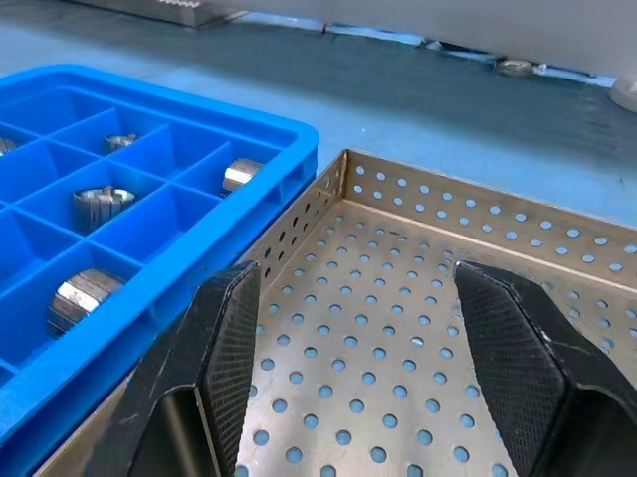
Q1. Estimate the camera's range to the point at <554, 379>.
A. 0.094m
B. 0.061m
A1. B

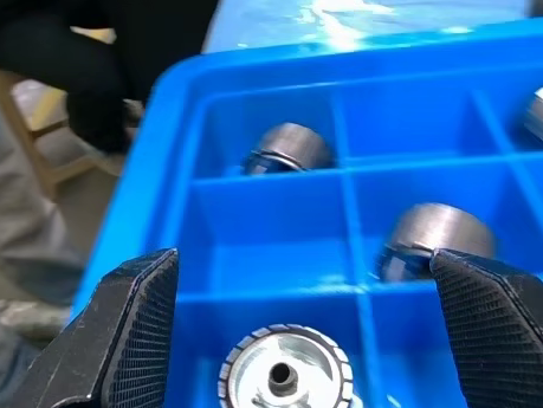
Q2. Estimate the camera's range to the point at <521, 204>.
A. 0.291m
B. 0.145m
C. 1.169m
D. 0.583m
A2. B

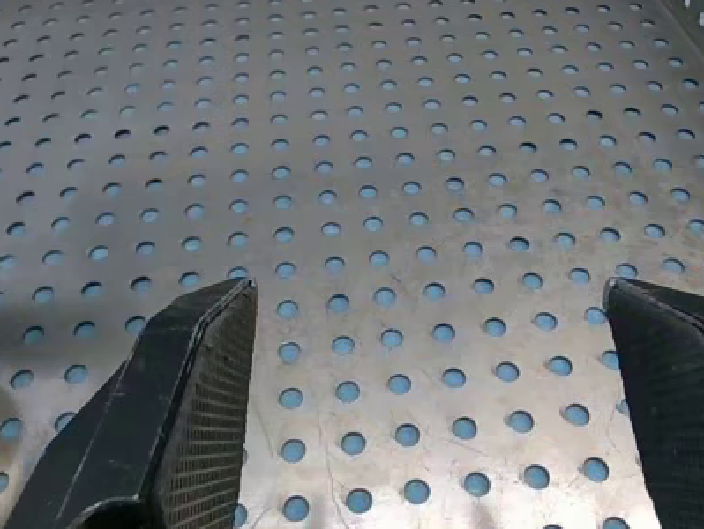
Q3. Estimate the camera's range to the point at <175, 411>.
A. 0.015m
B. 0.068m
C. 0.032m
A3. B

